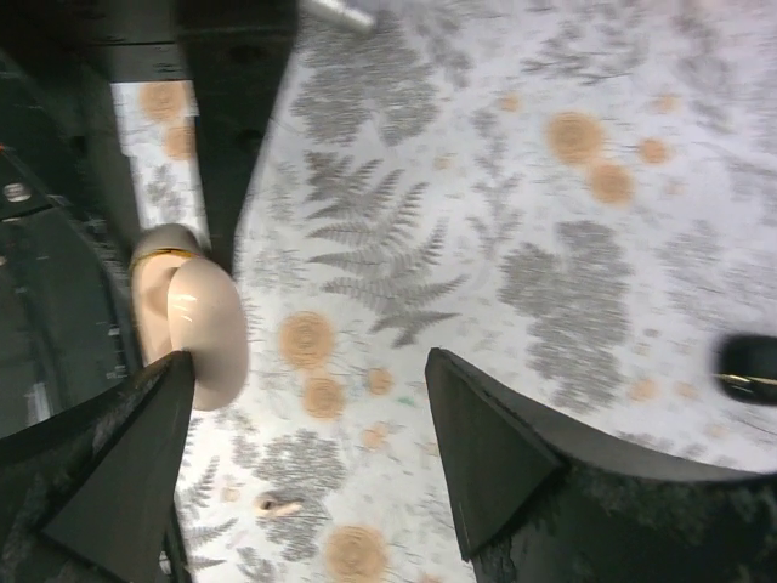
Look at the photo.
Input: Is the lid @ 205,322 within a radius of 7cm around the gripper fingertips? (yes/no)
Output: yes
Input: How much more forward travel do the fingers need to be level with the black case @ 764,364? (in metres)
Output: 0.092m
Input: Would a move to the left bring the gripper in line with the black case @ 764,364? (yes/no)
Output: no
